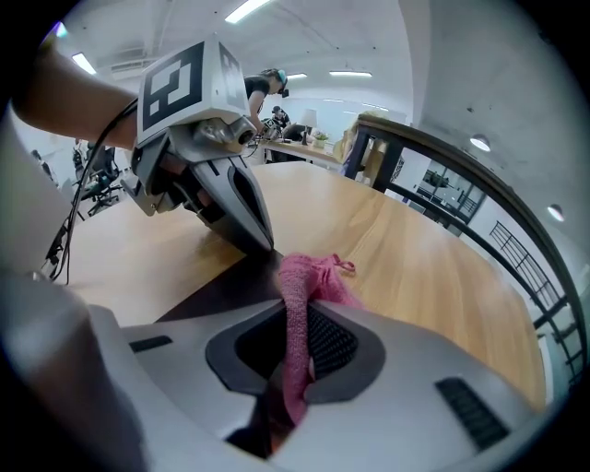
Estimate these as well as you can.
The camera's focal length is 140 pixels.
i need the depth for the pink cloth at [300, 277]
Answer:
The pink cloth at [300, 277] sits 10.2 cm from the camera.
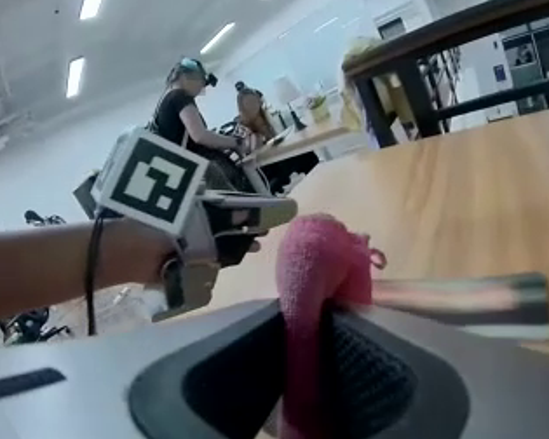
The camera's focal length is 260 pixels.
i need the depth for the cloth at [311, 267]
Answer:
The cloth at [311, 267] sits 10.3 cm from the camera.
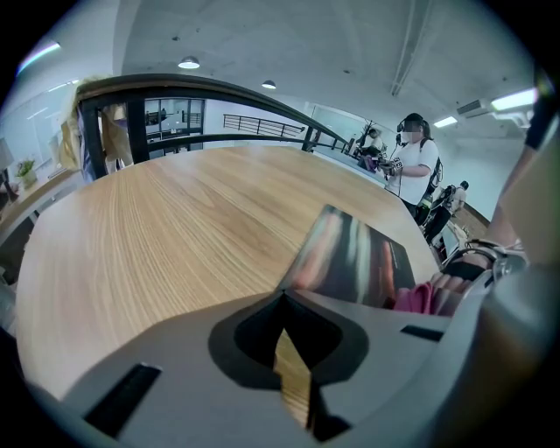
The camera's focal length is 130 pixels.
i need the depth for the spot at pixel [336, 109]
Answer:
The spot at pixel [336, 109] sits 346.9 cm from the camera.
